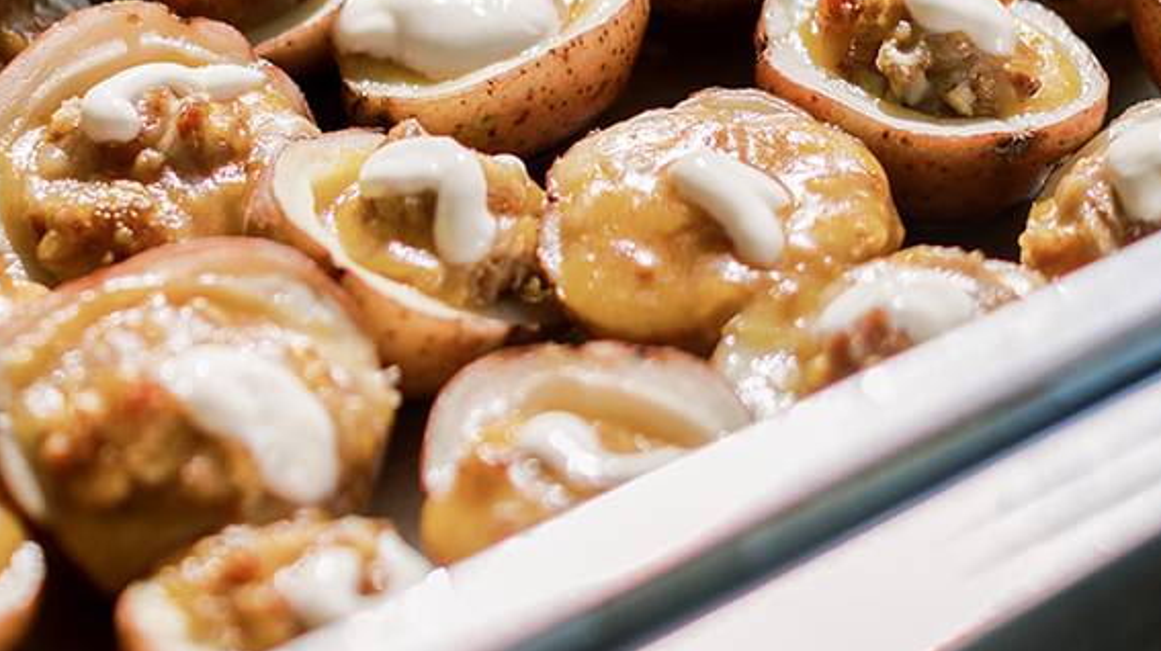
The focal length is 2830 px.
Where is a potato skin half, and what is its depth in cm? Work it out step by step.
Position in the image: (940, 144)
Edges: (756, 58), (1063, 156)
Apparent size = sqrt((1063 - 756)^2 + (156 - 58)^2) = 322 px
True size: about 5.1 cm
Distance from the camera = focal length * true size / apparent size = 2830 * 5.1 / 322 = 44.8 cm
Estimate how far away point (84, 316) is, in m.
0.388
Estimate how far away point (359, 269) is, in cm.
40.4
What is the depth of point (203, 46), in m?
0.448
